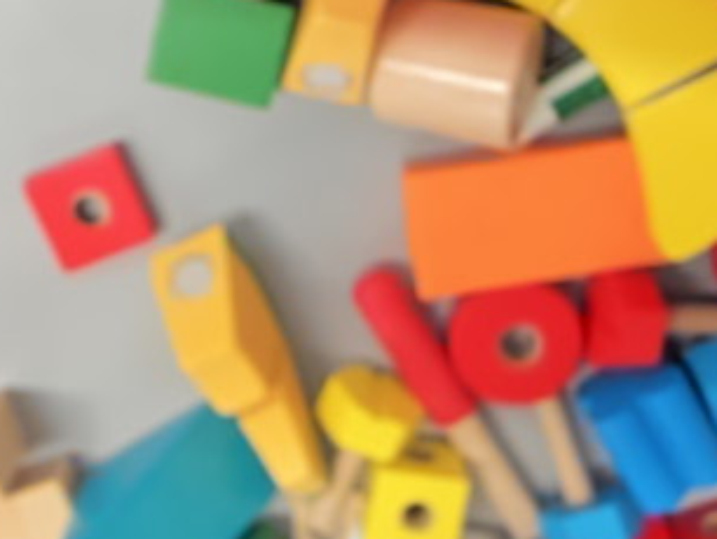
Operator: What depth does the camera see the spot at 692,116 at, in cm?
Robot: about 36.2 cm
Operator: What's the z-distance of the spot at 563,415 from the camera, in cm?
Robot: about 43.4 cm
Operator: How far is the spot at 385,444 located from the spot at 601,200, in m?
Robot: about 0.110 m
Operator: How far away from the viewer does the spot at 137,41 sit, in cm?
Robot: about 39.2 cm
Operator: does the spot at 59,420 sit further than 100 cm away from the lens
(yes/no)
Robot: no
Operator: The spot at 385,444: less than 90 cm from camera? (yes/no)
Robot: yes
